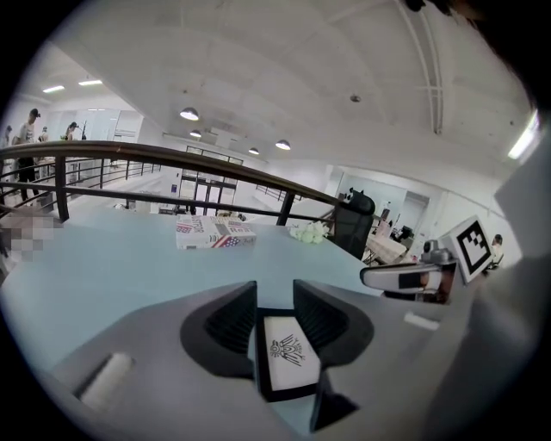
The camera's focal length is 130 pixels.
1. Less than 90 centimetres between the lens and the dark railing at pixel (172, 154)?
yes
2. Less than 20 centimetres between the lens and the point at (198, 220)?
no
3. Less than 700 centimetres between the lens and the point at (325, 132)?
yes
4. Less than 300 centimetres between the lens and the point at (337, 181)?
no
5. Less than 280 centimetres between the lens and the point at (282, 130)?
no
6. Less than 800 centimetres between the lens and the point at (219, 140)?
yes
